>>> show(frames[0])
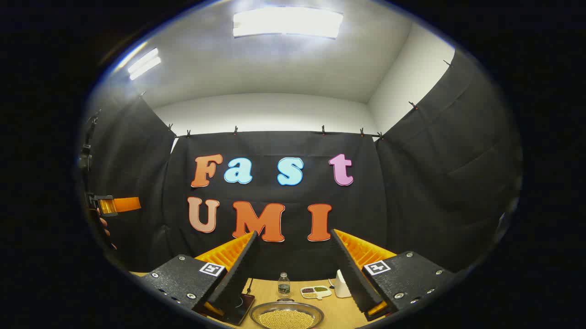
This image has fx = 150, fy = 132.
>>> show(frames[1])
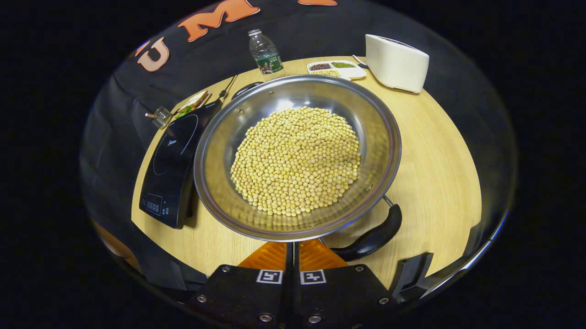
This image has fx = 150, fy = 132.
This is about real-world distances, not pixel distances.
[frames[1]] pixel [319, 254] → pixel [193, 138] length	0.334 meters
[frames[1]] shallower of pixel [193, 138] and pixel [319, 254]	pixel [319, 254]
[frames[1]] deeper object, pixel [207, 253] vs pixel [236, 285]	pixel [207, 253]
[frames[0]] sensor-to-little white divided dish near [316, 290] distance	0.579 meters
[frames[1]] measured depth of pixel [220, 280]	0.054 meters
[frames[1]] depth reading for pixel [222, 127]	0.202 meters
